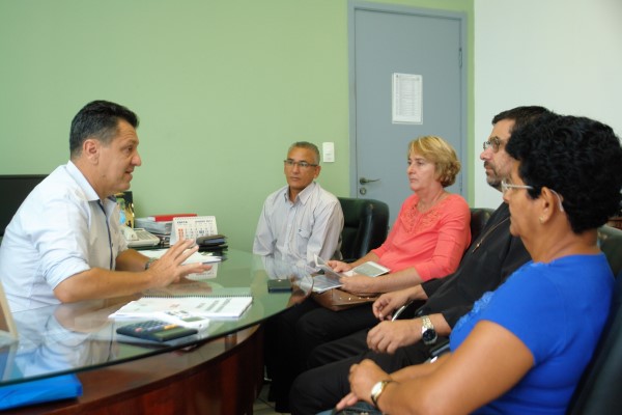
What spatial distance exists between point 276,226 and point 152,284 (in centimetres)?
166

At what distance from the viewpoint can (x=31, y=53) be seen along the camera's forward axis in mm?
3156

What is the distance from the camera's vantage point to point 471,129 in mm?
4367

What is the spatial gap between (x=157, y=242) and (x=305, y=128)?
4.91ft

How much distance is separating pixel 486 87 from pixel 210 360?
3.65 meters

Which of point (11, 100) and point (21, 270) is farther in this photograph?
point (11, 100)

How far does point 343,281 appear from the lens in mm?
2197

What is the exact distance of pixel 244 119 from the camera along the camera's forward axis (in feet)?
12.0

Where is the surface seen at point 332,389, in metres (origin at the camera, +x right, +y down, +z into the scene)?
(0.07, 0.58, 1.65)

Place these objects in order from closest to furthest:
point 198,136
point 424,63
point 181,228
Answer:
point 181,228 → point 198,136 → point 424,63

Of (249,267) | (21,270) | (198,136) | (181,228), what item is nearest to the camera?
(21,270)

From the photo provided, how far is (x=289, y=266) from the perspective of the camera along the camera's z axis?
221 cm

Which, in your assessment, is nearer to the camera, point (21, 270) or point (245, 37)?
point (21, 270)

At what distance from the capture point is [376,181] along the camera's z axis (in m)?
4.11

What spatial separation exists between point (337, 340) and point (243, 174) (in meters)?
1.92

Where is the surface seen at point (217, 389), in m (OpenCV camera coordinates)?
(-0.25, 0.49, 1.38)

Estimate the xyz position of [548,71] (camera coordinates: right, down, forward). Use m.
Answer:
(1.70, -0.97, 3.68)

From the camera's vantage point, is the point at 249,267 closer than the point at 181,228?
Yes

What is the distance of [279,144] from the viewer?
3777mm

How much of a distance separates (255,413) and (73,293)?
48.6 inches

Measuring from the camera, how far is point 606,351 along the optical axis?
0.96 metres

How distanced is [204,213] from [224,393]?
2305 mm

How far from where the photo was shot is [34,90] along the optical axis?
3174 mm
